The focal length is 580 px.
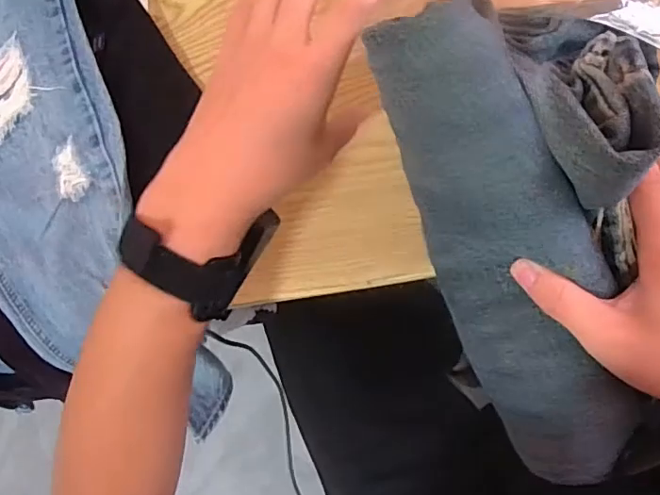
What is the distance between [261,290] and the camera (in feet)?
1.390

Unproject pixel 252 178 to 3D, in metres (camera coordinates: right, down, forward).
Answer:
(-0.038, -0.033, 0.279)

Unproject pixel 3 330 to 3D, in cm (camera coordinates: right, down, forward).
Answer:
(-33.7, 8.3, 51.6)

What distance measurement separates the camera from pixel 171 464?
1.053 feet

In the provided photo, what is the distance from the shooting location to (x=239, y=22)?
30.2 cm

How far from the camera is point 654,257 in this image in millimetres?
245

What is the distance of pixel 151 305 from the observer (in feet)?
0.925

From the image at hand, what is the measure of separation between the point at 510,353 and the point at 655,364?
0.081 meters

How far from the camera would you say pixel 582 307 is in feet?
0.846

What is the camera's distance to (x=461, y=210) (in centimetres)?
26.6

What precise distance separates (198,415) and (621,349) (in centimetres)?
43.0

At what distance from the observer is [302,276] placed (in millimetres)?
413

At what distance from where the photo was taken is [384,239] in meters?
0.396

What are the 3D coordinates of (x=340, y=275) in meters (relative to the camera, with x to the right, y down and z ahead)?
(0.007, 0.020, 0.406)
